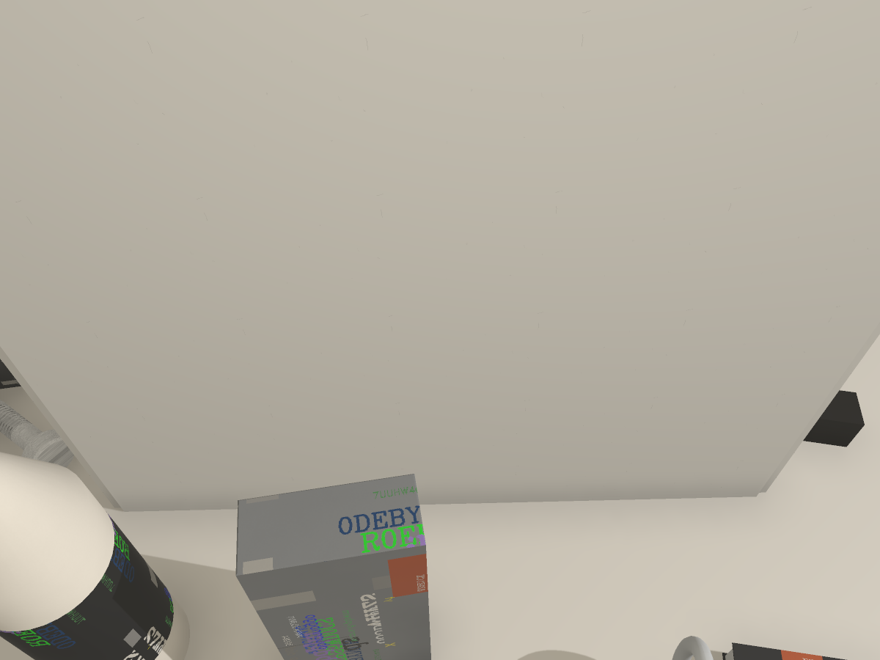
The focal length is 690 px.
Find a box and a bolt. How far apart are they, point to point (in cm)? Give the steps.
Box: pixel (339, 570), depth ~ 34.2 cm
Bolt: pixel (34, 438), depth ~ 55.4 cm
Gap in the image plane ~ 27.6 cm
Depth gap = 55.4 - 34.2 = 21.2 cm
Straight-line distance = sqrt(gap in the image plane**2 + depth gap**2) = sqrt(27.6**2 + 21.2**2) = 34.8 cm
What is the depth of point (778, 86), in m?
0.287
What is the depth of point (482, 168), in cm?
31.4
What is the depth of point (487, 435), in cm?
48.2
